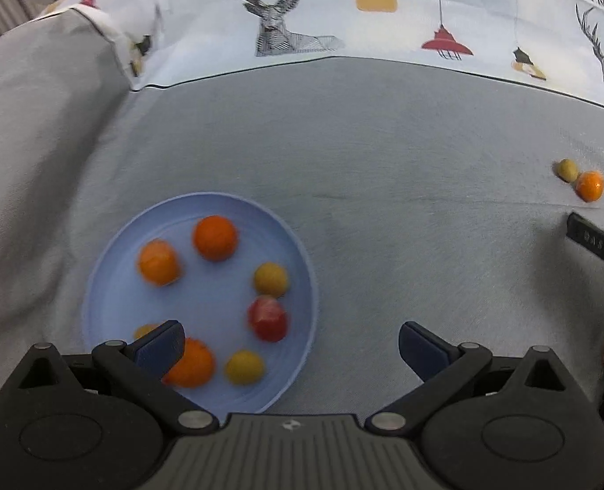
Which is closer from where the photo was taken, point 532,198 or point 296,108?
point 532,198

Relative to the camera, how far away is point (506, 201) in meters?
0.277

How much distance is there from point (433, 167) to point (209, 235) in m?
0.219

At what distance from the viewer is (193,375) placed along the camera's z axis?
212 millimetres

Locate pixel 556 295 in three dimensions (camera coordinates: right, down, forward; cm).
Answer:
(23.4, 4.6, 23.2)

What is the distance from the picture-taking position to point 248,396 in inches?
8.62

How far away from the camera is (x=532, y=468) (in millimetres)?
38

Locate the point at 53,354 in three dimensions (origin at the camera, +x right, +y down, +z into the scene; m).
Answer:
(-0.075, 0.033, 0.074)

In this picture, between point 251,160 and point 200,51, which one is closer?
point 251,160

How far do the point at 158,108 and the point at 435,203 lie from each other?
349 mm

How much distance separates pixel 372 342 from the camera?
236 mm

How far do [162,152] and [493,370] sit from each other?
360mm

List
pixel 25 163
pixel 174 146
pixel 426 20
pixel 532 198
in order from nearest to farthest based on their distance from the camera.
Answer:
pixel 25 163 → pixel 532 198 → pixel 174 146 → pixel 426 20

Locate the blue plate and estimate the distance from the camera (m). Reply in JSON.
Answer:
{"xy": [299, 255], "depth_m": 0.246}

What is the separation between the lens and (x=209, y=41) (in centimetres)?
41.3

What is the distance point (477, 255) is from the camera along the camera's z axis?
0.846ft

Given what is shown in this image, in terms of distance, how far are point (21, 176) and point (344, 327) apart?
30.5 centimetres

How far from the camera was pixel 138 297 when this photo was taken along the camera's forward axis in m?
0.257
